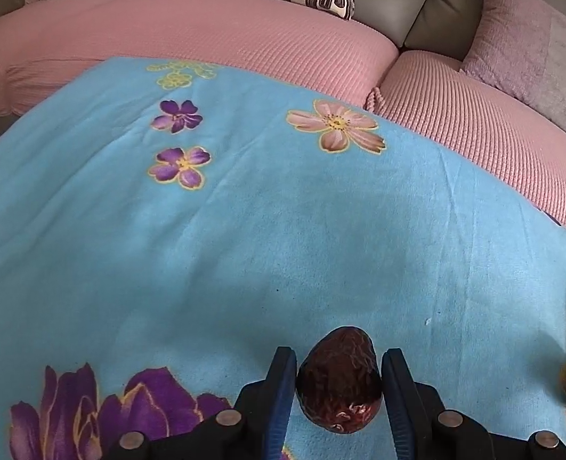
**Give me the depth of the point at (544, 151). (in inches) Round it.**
15

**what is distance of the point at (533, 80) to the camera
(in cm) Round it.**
48

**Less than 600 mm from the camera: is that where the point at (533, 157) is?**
yes

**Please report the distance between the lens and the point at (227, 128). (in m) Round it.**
0.24

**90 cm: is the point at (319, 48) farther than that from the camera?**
no

